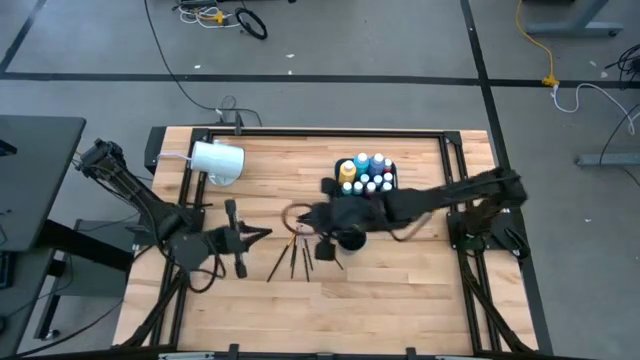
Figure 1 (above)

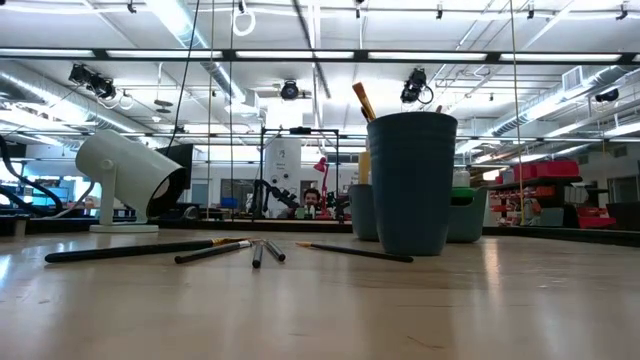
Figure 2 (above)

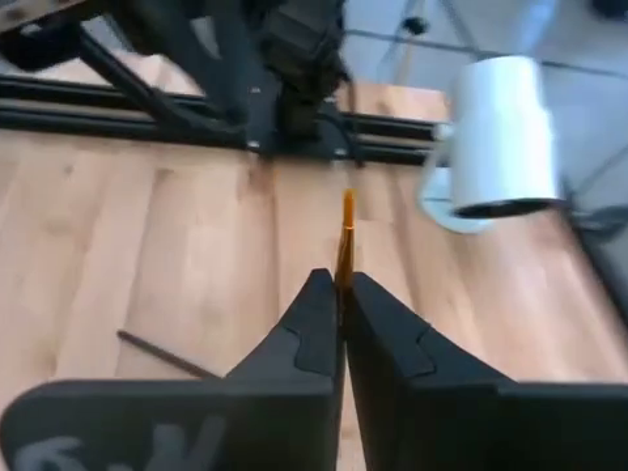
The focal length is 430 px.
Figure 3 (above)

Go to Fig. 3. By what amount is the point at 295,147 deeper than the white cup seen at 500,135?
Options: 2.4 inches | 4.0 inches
4.0 inches
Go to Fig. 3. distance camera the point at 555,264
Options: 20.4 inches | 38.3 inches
20.4 inches
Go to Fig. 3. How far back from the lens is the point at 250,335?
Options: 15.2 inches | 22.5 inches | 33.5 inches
15.2 inches
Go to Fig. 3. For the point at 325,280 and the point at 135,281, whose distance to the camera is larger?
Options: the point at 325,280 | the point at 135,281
the point at 135,281
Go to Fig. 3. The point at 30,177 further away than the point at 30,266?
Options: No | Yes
Yes
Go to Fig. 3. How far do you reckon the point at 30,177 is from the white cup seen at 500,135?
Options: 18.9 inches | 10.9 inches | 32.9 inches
18.9 inches
